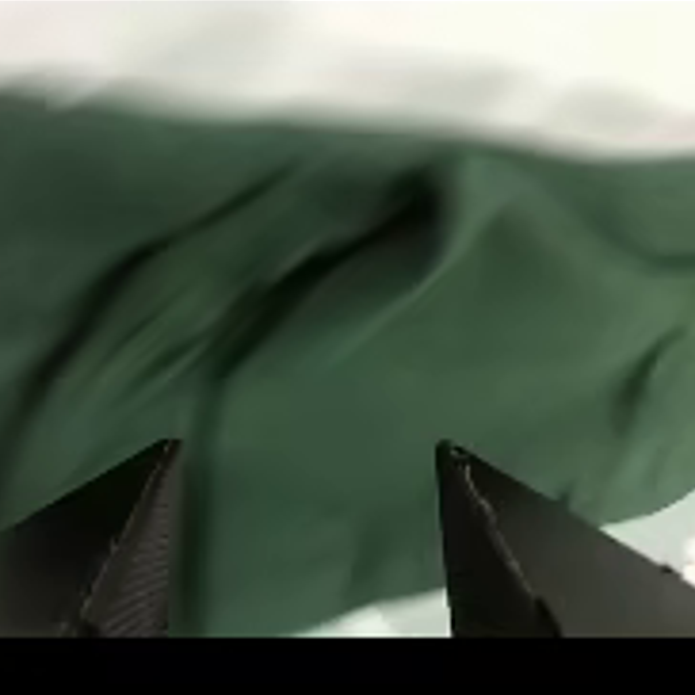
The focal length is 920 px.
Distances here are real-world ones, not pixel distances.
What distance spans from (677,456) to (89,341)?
32.3cm

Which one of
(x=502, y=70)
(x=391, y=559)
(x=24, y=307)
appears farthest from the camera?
(x=391, y=559)

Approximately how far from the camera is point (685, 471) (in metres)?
0.457

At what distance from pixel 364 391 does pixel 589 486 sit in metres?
0.159

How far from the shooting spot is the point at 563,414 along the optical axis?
0.362m

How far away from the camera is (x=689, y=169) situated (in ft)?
1.133

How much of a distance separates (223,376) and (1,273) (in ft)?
0.228

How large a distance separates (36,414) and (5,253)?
4.0 cm

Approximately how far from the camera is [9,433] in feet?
0.679

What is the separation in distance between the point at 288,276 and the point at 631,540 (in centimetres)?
28.3

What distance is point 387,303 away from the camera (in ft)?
0.884

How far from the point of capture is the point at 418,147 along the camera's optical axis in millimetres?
252

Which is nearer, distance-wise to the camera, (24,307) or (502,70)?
(24,307)

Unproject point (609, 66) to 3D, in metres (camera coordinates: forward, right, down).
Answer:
(0.290, 0.083, -0.089)

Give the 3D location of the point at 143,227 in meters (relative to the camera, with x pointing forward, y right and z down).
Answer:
(0.207, -0.046, -0.027)

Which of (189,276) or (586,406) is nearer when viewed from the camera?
(189,276)

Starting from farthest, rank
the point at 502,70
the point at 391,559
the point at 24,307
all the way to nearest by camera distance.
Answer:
1. the point at 391,559
2. the point at 502,70
3. the point at 24,307

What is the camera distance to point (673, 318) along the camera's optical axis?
38.6 cm

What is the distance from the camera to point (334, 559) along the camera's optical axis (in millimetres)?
305

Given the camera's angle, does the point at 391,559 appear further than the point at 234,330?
Yes

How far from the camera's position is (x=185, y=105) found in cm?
20.1

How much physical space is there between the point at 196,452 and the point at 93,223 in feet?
0.247

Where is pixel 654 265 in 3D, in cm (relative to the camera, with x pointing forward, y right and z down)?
(36.1, 12.0, -3.2)
